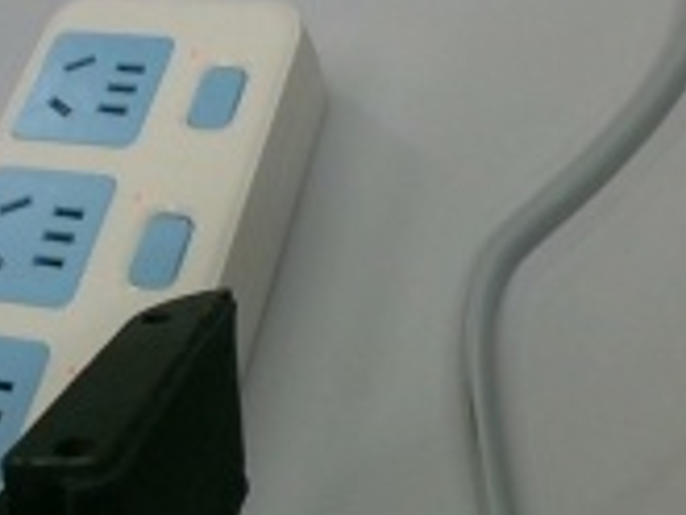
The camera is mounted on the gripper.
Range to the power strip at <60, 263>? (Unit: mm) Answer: Approximately 208 mm
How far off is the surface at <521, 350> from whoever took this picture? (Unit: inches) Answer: Approximately 8.1 in
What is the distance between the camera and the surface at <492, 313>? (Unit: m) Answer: Approximately 0.209 m
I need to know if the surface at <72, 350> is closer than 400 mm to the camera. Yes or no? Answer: Yes
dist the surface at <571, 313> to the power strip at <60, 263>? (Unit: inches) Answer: Approximately 4.6 in
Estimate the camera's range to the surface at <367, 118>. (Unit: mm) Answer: Approximately 246 mm
